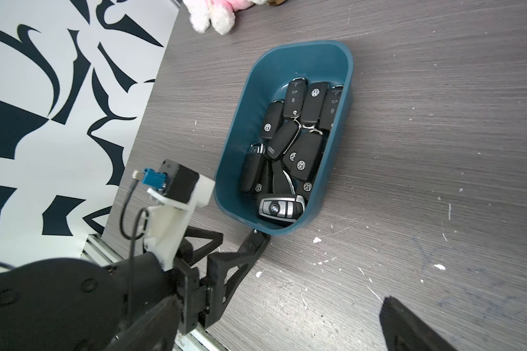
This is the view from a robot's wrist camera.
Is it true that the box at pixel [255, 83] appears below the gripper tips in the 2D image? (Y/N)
N
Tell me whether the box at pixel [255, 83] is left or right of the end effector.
left
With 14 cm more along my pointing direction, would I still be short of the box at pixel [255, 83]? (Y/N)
Y
